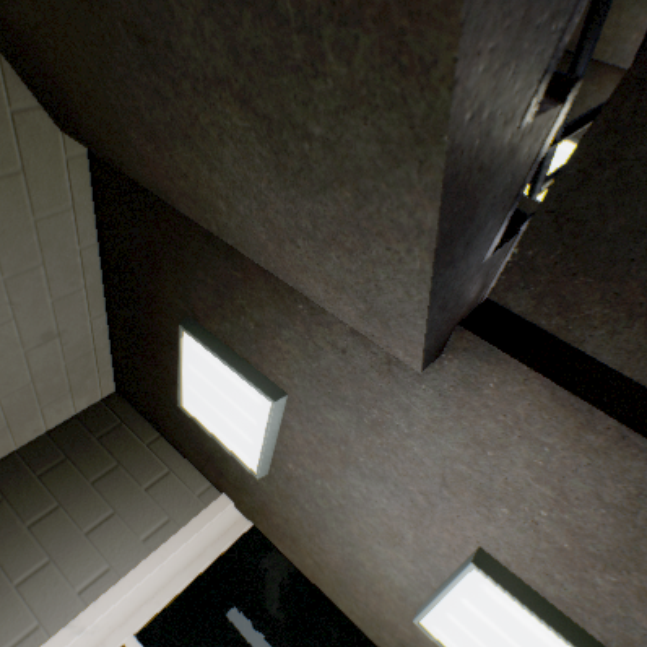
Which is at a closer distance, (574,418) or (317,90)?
(317,90)

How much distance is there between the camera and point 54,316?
2.18 meters

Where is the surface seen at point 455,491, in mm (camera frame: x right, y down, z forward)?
(357, 473, 1476)

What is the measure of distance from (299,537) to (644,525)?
136 centimetres

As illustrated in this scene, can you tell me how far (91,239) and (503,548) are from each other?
1891mm

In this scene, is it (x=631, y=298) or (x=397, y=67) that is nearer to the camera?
(x=397, y=67)

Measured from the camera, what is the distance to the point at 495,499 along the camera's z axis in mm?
1400

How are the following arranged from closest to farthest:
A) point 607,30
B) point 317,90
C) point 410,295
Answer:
point 317,90
point 410,295
point 607,30

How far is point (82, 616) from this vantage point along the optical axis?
193 centimetres

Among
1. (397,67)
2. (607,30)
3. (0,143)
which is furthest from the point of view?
(607,30)

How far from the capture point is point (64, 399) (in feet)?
8.21

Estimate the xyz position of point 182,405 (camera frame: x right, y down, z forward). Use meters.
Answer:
(-0.63, 0.37, 2.23)

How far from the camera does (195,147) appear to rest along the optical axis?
1.06 meters

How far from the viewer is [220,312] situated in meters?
1.82

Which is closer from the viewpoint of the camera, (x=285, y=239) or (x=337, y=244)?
(x=337, y=244)

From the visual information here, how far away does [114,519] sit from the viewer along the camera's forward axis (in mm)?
2271

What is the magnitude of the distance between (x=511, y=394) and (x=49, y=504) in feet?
6.88

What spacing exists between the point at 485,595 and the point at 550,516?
380mm

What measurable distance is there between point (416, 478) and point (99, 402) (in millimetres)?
1915

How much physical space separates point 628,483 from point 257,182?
98 centimetres

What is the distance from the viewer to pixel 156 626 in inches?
84.7

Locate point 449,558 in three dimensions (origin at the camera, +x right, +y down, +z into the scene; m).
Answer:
(0.38, 0.73, 1.62)

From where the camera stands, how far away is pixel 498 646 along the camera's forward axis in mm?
1574
